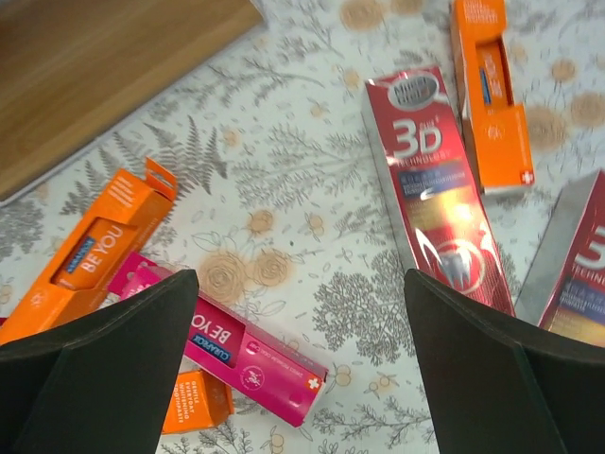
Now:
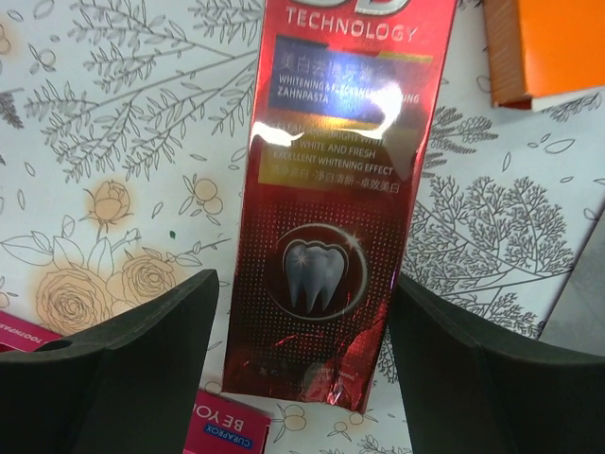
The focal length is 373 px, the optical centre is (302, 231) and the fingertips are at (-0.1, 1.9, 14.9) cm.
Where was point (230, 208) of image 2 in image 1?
[327, 233]
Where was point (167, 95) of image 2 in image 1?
[306, 173]
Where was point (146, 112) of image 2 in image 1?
[293, 179]
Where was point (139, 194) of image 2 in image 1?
[278, 219]
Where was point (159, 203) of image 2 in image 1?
[288, 225]
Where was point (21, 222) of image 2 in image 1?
[208, 226]
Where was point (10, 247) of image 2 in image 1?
[197, 238]
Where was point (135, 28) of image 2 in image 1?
[297, 142]
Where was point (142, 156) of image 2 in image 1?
[285, 200]
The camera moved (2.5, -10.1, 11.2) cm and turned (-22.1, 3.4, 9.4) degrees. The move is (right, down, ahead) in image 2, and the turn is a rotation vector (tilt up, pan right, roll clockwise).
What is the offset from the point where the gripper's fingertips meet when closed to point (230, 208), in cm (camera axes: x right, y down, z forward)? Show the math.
In image 1: (327, 233)
Lens distortion: small
With the camera's turn undone = (327, 233) rotated by (22.1, -3.4, -9.4) degrees = (293, 80)
Parallax in y = 80 - 208 = -128 px
Pixels from centre = 80 - 231 = -151 px
Depth = (focal length * move down - pixels from centre * move ahead) / parallax = (373 * (-10.1) - (-151) * 11.2) / (-128) = (-3767.3 - (-1691.2)) / (-128) = -2076.1 / (-128) = 16.2 cm
Right of the camera = (x - centre x) * depth / focal length = (230 - 302) * 16.2 / 373 = -3.1 cm
Down from the camera = (y - centre y) * depth / focal length = (208 - 231) * 16.2 / 373 = -1.0 cm
From the fingertips = (right, down, depth) - fingertips = (-3.1, -1.0, 16.2) - (-0.1, 1.9, 14.9) = (-3.0, -2.9, 1.3) cm
Is that point where the fingertips would close? no
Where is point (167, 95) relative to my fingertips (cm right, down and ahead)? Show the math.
In image 1: (306, 173)
Lens distortion: small
With the camera's turn undone = (306, 173) rotated by (22.1, -3.4, -9.4) degrees = (258, 10)
Parallax in x = 258 - 167 = 91 px
Pixels from centre = 258 - 302 = -44 px
Depth = (focal length * move right - pixels from centre * move ahead) / parallax = (373 * 2.5 - (-44) * 11.2) / 91 = (932.5 - (-492.8)) / 91 = 1425.3 / 91 = 15.7 cm
Right of the camera = (x - centre x) * depth / focal length = (167 - 302) * 15.7 / 373 = -5.7 cm
Down from the camera = (y - centre y) * depth / focal length = (95 - 231) * 15.7 / 373 = -5.7 cm
From the fingertips = (right, down, depth) - fingertips = (-5.7, -5.7, 15.7) - (-0.1, 1.9, 14.9) = (-5.6, -7.6, 0.8) cm
Is that point where the fingertips would close? no
